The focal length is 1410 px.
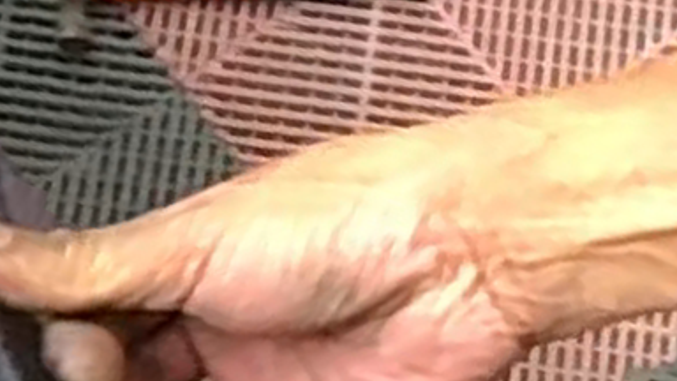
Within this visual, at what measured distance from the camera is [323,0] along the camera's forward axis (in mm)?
1118

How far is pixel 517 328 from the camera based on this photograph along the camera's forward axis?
341 millimetres

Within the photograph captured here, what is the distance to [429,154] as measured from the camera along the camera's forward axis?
0.341m

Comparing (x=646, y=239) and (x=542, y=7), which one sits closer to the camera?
(x=646, y=239)

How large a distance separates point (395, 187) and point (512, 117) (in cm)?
3.3

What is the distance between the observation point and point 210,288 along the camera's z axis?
0.345m

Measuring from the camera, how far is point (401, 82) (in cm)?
113.3

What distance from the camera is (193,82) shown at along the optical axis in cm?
112.1

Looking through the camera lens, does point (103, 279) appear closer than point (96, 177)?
Yes

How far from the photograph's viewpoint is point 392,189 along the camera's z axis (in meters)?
0.340

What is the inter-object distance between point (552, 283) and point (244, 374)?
97mm

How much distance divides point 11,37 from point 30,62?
2.5 cm

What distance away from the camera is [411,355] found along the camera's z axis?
0.345 metres

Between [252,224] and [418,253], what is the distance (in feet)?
0.133

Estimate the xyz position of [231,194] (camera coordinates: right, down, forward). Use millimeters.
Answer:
(-26, 1, 351)

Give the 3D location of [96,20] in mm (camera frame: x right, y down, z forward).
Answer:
(-190, -134, 1118)

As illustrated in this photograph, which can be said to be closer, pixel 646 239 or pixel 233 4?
pixel 646 239

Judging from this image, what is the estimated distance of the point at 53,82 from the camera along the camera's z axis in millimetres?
1105

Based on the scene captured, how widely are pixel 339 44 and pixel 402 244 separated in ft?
2.629

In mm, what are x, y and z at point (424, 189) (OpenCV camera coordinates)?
(21, 0, 338)

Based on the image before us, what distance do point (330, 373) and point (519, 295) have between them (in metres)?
0.059
